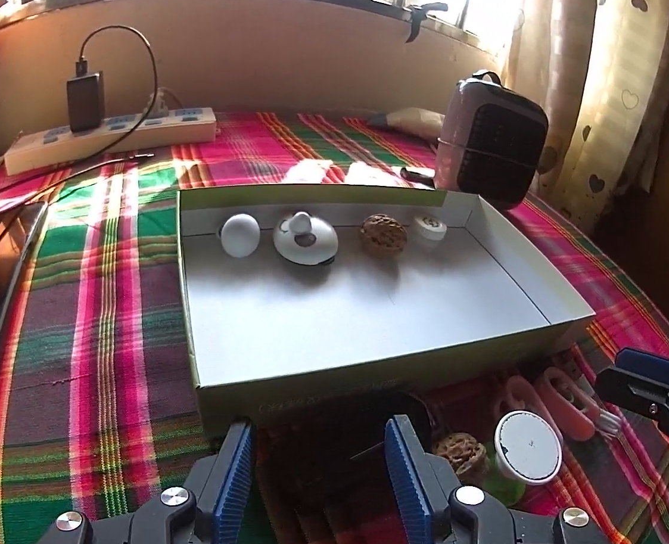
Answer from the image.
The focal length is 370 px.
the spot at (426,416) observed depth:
13.4 centimetres
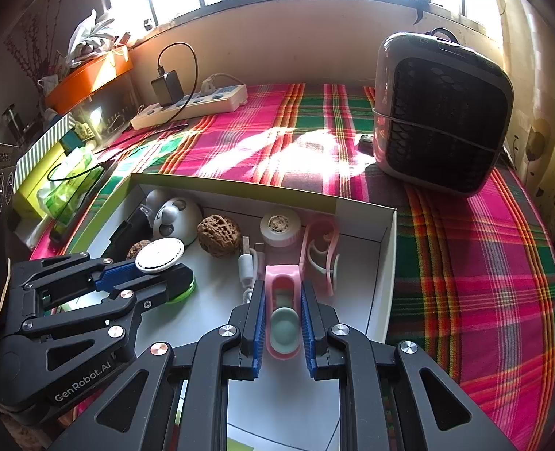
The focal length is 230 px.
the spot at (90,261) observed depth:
11.1 centimetres
